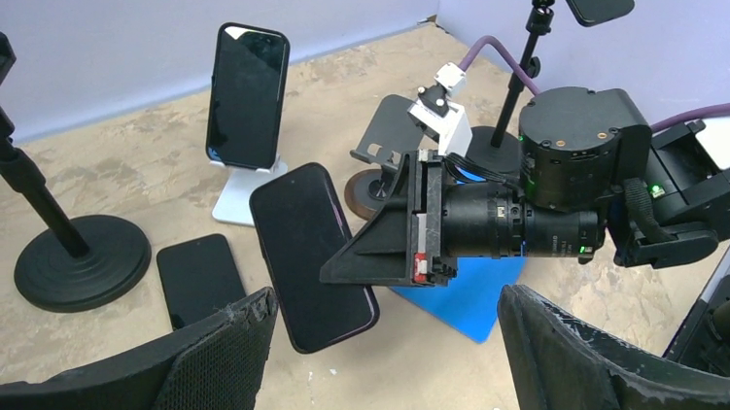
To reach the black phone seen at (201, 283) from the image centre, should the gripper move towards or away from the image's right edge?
away from
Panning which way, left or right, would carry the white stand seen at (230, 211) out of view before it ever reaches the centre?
right
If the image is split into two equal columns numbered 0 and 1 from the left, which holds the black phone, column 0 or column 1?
column 0
